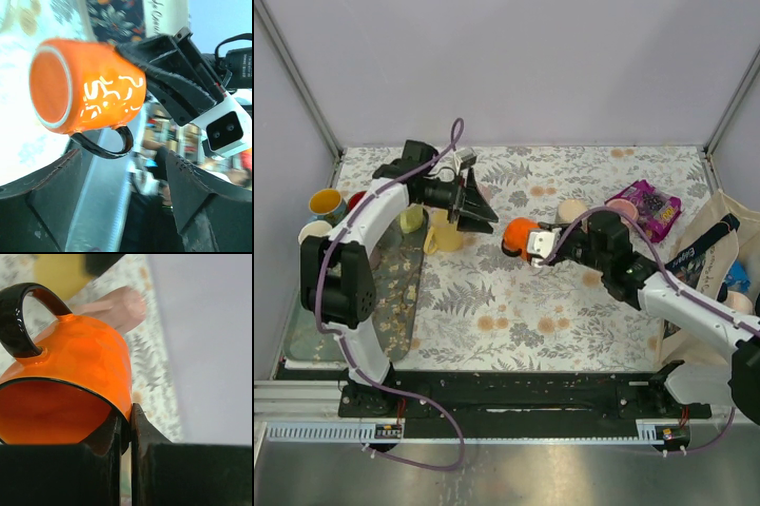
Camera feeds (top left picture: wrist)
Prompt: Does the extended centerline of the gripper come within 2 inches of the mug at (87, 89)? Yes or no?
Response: Yes.

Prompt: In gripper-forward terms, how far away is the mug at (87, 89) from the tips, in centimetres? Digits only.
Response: 4.1

